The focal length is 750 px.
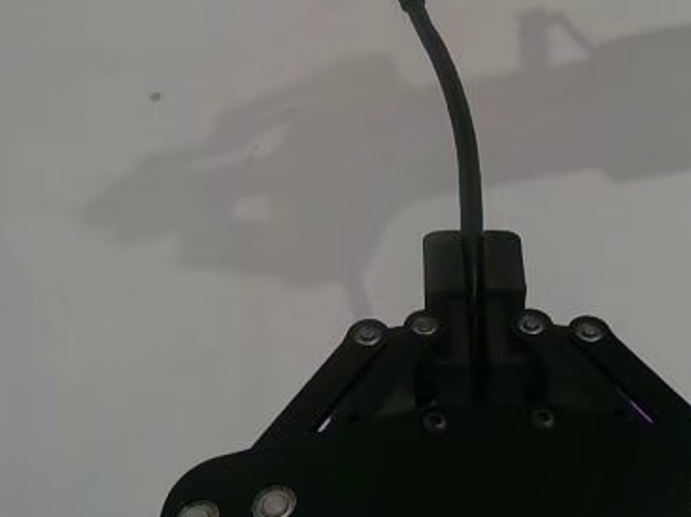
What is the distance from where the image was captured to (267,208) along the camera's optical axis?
0.310 metres

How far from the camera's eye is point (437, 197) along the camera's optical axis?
11.04 inches

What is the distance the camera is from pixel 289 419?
13.9cm

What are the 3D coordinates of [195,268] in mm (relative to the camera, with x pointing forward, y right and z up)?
(310, -59, -4)

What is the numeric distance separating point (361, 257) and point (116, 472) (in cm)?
11.6

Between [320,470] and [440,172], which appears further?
[440,172]

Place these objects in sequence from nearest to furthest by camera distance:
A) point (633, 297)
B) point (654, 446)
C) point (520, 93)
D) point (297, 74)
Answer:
point (654, 446), point (633, 297), point (520, 93), point (297, 74)

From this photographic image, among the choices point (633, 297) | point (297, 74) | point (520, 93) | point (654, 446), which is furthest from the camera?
point (297, 74)

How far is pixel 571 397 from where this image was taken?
13.6 cm

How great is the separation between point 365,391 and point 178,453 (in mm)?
152

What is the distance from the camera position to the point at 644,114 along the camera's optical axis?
25.5 cm

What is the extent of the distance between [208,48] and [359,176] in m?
0.132

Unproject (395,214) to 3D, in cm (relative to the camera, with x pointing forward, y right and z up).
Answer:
(28.4, 1.9, 1.7)

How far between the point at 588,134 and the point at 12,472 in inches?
9.81

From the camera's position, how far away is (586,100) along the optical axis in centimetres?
26.7

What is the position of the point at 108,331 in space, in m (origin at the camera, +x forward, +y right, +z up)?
(0.313, -0.093, -0.028)

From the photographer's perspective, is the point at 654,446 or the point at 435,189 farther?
the point at 435,189

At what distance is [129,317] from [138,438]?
5.0 centimetres

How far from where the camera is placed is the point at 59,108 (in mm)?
398

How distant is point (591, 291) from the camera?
9.23 inches

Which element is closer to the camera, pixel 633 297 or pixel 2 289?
pixel 633 297

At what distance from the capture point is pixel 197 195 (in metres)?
0.329

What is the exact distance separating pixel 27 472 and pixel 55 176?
5.49 inches
